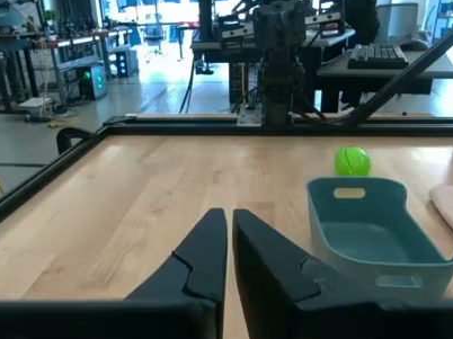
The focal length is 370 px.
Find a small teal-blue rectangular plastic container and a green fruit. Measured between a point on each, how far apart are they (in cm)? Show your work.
Small teal-blue rectangular plastic container: at (371, 243), depth ~ 39.3 cm
Green fruit: at (351, 155), depth ~ 53.3 cm
Offset in the image plane ~ 10.5 cm
Depth offset = 53.3 - 39.3 = 14.0 cm
Straight-line distance = sqrt(offset in the image plane**2 + depth offset**2) = sqrt(10.5**2 + 14.0**2) = 17.5 cm
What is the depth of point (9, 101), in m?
4.116
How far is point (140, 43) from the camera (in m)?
4.688
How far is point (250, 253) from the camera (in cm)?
8.3
